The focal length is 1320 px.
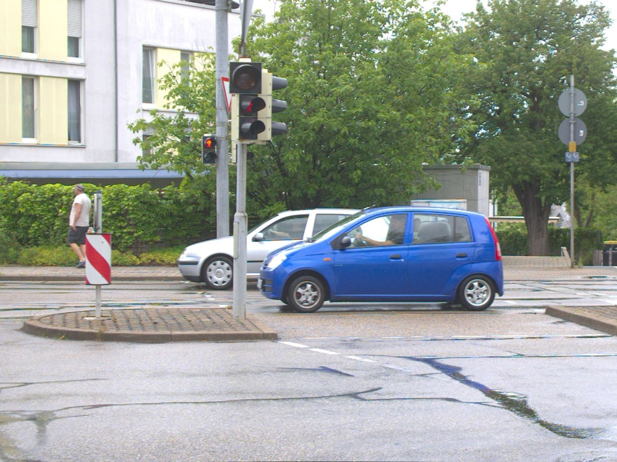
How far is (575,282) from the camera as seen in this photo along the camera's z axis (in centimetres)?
2461

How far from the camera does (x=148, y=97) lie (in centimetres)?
4692

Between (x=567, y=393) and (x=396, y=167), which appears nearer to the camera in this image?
(x=567, y=393)

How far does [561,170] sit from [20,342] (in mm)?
37369

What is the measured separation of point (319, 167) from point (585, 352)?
14.4 meters

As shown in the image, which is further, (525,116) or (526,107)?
(525,116)

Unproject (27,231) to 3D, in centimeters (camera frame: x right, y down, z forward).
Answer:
(-654, 2, 3082)

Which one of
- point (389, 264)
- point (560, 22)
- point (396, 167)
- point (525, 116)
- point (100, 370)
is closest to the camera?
point (100, 370)

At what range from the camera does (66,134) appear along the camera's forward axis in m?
43.9

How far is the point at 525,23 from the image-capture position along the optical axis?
168 ft

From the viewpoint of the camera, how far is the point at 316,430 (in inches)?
365

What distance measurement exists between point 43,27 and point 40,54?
34.3 inches

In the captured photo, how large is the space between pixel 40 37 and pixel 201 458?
3665cm

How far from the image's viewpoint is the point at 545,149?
49438mm

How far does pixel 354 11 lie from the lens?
27853 millimetres

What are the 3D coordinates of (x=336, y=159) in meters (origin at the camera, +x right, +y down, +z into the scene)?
(0.61, -1.56, 28.80)

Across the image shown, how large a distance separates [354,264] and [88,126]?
93.9 feet

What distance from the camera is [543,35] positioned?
49813 mm

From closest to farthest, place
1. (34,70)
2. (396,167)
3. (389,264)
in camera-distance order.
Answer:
(389,264), (396,167), (34,70)

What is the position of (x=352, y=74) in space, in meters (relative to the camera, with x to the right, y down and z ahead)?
(0.94, -3.33, 28.19)

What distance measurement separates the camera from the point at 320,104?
2848cm

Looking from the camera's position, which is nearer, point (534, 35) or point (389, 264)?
point (389, 264)

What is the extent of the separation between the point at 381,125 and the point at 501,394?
16.0 meters
